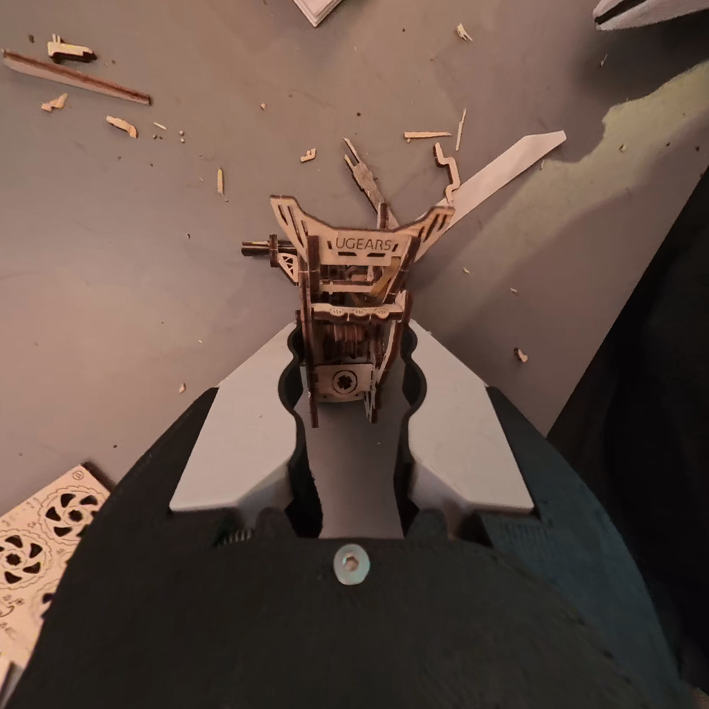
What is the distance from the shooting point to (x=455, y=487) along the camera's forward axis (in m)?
0.07

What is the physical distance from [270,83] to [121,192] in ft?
0.29

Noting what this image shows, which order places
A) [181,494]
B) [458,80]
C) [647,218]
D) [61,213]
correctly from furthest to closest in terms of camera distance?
[647,218] → [458,80] → [61,213] → [181,494]

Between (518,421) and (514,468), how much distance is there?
0.054ft

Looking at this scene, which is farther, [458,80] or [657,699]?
[458,80]

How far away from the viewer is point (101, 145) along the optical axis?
5.44 inches

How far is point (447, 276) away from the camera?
0.18m

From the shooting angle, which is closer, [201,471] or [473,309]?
[201,471]

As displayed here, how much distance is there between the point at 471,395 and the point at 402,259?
0.05 meters

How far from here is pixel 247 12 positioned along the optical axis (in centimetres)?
14.1

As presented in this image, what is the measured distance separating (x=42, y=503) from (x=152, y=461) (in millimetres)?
146

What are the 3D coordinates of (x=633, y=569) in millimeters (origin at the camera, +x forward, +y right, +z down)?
(52, 48, 37)

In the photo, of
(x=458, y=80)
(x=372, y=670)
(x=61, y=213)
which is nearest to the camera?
(x=372, y=670)

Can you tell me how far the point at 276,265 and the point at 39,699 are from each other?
5.49 inches

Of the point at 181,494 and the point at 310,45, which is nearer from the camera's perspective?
the point at 181,494

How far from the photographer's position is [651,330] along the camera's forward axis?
0.20m

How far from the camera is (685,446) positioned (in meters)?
0.19

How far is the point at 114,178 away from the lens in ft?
0.46

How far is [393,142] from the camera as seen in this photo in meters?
0.16

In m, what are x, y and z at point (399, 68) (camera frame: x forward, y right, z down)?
(0.156, 0.023, -0.147)

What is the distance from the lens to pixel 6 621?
15.6cm

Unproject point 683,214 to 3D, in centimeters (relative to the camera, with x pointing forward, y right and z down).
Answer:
(19.7, 21.4, -9.1)

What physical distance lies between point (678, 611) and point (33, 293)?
0.42 m
